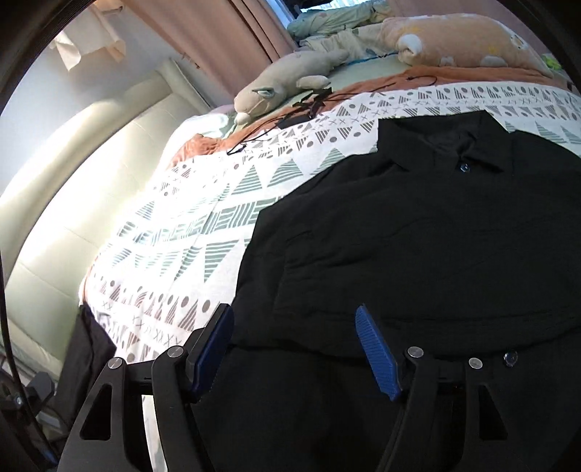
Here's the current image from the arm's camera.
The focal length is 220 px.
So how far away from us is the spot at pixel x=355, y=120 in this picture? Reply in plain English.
That's 36.8 centimetres.
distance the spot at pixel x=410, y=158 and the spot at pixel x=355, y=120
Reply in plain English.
21.4 centimetres or so.
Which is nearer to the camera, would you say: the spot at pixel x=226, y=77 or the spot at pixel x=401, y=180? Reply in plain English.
The spot at pixel x=401, y=180 is nearer the lens.
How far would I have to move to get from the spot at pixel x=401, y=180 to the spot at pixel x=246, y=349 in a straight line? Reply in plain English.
approx 21.4 centimetres
